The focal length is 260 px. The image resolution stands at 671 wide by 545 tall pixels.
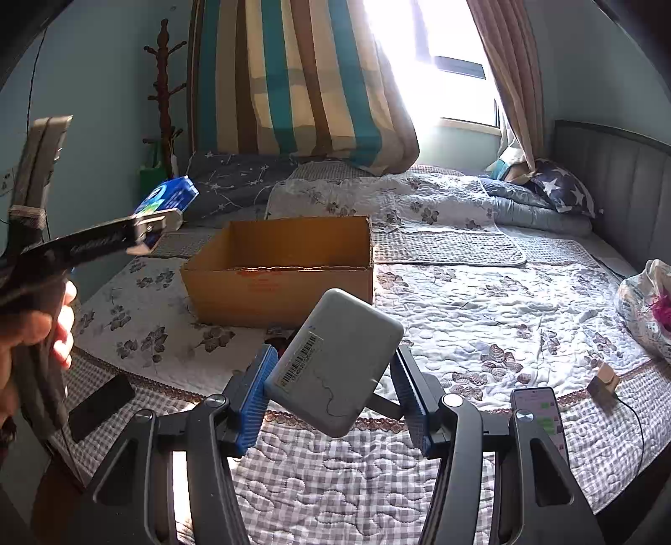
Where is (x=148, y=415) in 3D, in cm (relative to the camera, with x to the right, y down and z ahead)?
(-6.3, 4.4, 6.4)

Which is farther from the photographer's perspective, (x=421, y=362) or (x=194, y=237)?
(x=194, y=237)

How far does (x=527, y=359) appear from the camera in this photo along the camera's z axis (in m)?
0.319

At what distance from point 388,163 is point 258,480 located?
1238mm

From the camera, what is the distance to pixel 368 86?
36.96 inches

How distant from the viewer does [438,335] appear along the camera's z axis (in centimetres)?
40.4

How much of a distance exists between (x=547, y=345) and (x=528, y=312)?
0.094 metres

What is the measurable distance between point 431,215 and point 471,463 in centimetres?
89.4

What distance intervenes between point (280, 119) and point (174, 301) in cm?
110.1

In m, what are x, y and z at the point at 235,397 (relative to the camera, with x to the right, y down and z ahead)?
(-0.035, 0.040, 0.083)

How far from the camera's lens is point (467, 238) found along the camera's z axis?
72.0 centimetres

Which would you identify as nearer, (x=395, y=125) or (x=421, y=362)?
(x=421, y=362)

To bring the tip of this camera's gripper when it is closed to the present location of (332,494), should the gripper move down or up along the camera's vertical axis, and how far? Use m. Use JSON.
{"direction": "down", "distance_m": 0.180}

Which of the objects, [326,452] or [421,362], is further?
[421,362]

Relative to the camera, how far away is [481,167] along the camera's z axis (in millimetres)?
1187

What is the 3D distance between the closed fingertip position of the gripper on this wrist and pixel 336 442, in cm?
19.6

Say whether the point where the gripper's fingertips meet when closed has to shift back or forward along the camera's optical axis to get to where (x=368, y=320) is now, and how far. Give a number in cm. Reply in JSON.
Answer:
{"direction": "back", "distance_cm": 2.0}

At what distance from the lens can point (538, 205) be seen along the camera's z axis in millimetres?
782

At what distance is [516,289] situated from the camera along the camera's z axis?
1.591 ft

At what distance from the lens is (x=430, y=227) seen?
80.5 cm

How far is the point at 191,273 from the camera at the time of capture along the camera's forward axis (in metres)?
0.400

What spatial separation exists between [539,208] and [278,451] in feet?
3.853

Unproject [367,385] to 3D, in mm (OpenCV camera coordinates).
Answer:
(14, 39, 97)

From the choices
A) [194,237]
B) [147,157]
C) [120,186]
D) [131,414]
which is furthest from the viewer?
[147,157]

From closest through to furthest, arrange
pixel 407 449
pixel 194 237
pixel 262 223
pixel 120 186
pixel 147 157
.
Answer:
pixel 407 449 < pixel 262 223 < pixel 194 237 < pixel 120 186 < pixel 147 157

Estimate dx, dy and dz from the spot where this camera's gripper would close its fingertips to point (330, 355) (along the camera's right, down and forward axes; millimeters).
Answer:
(-1, -8, -27)

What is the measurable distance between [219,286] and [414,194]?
0.752 m
